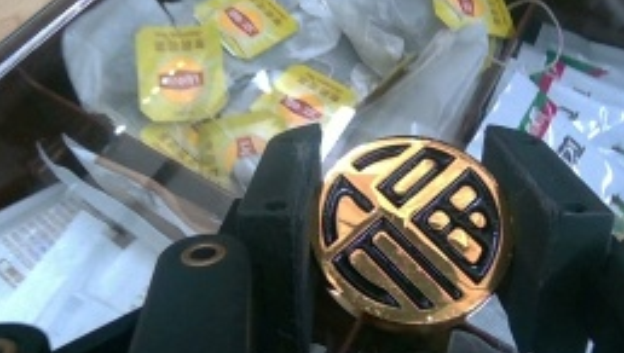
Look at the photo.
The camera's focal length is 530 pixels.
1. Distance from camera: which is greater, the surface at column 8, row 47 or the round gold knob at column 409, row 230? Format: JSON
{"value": "surface at column 8, row 47"}
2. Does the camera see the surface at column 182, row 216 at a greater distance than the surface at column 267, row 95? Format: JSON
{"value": false}
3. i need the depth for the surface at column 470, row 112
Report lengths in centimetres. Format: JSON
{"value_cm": 14.9}
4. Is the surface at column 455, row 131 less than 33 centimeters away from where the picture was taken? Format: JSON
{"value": true}
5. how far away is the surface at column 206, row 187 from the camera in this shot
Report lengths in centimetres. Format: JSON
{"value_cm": 14.4}
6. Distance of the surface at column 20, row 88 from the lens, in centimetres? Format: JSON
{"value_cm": 16.0}
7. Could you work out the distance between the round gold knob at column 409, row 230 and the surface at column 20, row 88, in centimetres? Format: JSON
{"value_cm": 13.1}
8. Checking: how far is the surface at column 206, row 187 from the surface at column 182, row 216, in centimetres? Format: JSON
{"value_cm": 1.0}
